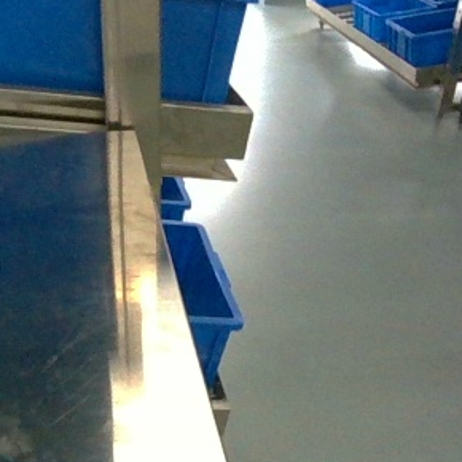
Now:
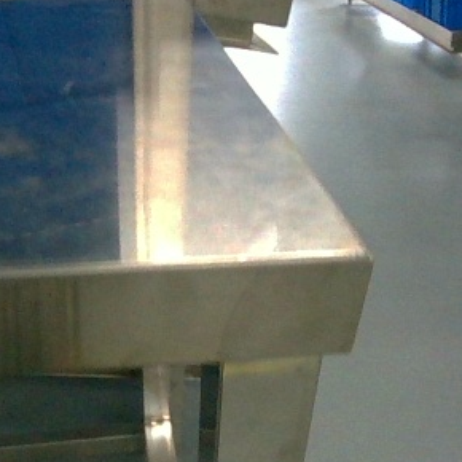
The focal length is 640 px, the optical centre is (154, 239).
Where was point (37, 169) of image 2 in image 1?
out of view
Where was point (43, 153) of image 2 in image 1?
[39, 445]
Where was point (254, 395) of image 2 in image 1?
out of view
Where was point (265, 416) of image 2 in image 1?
out of view
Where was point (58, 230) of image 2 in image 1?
out of view
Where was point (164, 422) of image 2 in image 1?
out of view
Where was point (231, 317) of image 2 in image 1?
out of view
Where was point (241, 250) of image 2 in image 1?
out of view
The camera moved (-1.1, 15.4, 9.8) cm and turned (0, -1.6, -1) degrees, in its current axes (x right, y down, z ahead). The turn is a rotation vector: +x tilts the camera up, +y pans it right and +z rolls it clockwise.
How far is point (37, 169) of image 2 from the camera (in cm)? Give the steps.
Match in image 1: out of view, so can't triangulate
Depth by eye ≈ 25.7 cm
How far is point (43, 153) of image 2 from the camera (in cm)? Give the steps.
Match in image 1: (39, 445)
Lens distortion: small
Corrected for the turn = (39, 445) rotated by (0, 1.6, 1) degrees = (54, 442)
Shift in y = 442 - 153 = 289 px
Pixels from centre = 442 - 239 = 203 px
Depth = (focal length × move down - pixels from centre × move ahead) / shift = (640 × 15.4 - 203 × 9.8) / 289 = (9856 - 1989.4) / 289 = 7866.6 / 289 = 27.2 cm
